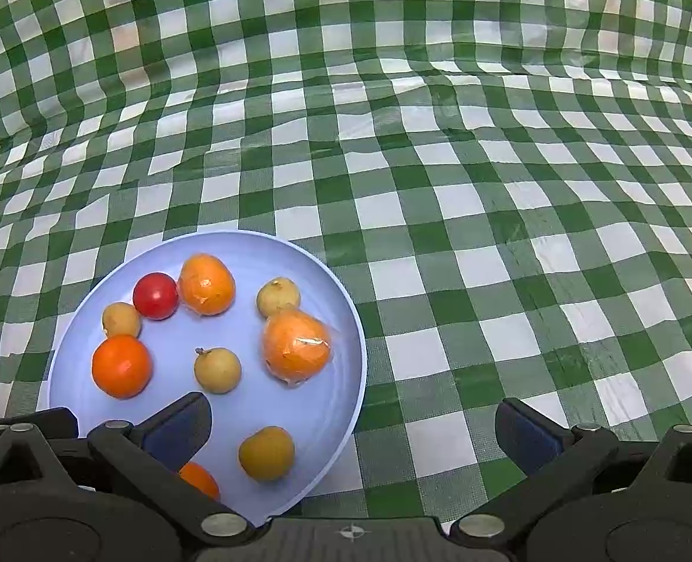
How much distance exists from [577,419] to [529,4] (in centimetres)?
47.8

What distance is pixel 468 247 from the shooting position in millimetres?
300

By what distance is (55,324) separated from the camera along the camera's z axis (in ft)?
0.919

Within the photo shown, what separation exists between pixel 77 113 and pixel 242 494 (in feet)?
1.613

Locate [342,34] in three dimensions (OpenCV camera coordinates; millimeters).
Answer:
(-5, -288, 449)

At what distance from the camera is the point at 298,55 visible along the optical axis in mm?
460

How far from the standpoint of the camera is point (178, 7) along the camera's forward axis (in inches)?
15.49

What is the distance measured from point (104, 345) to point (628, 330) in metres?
0.334

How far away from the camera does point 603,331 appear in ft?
0.819

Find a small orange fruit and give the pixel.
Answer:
[200, 480]

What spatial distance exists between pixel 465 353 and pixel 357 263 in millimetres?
95

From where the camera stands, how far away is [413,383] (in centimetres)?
24.1

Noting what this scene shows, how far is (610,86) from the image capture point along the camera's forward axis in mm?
423

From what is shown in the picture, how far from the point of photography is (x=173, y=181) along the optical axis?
1.166 feet

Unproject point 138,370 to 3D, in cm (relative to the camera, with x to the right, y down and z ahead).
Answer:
(-12.1, 5.2, 23.0)

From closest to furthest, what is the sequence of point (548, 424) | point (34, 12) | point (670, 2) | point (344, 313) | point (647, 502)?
1. point (647, 502)
2. point (548, 424)
3. point (344, 313)
4. point (34, 12)
5. point (670, 2)

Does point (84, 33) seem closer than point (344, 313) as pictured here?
No

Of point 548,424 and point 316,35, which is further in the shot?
point 316,35
